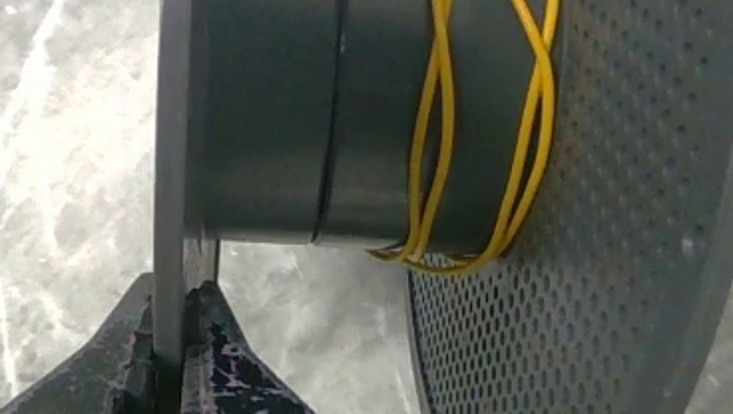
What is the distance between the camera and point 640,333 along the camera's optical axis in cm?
12.5

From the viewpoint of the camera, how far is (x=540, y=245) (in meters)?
0.158

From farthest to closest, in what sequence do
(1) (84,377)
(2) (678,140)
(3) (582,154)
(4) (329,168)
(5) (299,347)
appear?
(5) (299,347)
(4) (329,168)
(3) (582,154)
(2) (678,140)
(1) (84,377)

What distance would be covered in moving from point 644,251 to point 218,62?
7.7 cm

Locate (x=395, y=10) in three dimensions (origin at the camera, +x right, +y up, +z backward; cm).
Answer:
(0.5, 3.6, -15.8)

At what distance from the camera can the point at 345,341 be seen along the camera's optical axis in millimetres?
345

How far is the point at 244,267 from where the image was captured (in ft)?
1.148

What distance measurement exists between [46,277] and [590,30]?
0.280m

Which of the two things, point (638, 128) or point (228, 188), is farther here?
point (228, 188)

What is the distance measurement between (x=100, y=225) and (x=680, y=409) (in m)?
0.283

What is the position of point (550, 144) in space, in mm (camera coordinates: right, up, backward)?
(31, 11, -156)

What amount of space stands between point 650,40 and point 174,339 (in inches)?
3.03

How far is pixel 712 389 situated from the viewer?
1.097ft

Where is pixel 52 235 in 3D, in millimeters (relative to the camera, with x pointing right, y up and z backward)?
(-136, -13, -357)

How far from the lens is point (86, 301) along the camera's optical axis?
1.163 feet

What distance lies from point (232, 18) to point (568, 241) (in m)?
0.069

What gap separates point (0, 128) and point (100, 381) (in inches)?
12.01

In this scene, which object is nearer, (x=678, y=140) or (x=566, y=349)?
(x=678, y=140)

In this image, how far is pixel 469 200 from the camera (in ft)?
0.543

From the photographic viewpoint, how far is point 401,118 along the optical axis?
161mm

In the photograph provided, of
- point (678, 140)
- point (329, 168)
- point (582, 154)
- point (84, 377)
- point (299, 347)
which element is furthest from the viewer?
point (299, 347)

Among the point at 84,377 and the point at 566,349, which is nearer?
the point at 84,377

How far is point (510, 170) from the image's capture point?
16.2cm
